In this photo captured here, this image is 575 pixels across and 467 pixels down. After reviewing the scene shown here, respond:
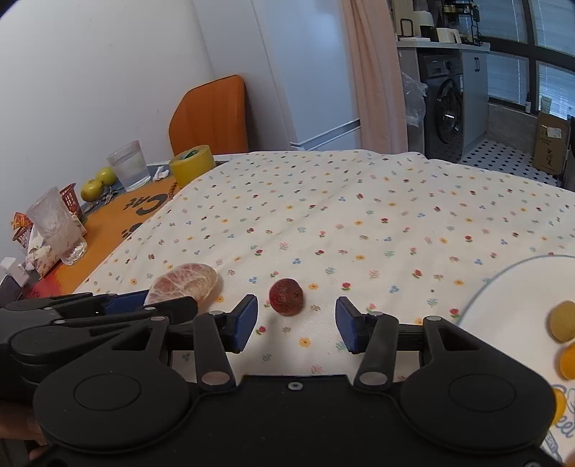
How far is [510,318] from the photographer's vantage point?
0.121 metres

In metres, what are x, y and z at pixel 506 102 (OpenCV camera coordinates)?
(1.931, -1.234, 1.637)

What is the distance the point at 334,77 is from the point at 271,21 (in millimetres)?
325

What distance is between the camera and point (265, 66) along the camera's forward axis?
772 mm

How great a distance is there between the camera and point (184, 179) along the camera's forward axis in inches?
16.80

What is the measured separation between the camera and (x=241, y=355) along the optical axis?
0.567ft

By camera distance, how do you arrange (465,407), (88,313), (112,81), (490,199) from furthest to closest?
(112,81), (490,199), (88,313), (465,407)

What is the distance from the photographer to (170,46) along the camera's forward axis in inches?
35.31

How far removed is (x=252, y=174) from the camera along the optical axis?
404 millimetres

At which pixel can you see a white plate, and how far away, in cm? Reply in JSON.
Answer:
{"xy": [510, 309], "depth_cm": 12.2}

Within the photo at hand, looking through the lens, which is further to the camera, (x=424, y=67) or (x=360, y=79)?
(x=424, y=67)

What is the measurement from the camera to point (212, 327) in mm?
84

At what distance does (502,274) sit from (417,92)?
4.250ft

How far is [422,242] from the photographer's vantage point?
0.708 feet

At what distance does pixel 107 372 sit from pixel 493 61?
2837 mm

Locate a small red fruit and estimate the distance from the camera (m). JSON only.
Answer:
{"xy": [286, 296], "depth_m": 0.186}

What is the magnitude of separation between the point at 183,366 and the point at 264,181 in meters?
0.281

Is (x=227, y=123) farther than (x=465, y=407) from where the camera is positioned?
Yes

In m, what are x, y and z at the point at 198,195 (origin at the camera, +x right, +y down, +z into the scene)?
(-0.141, -0.061, 0.370)
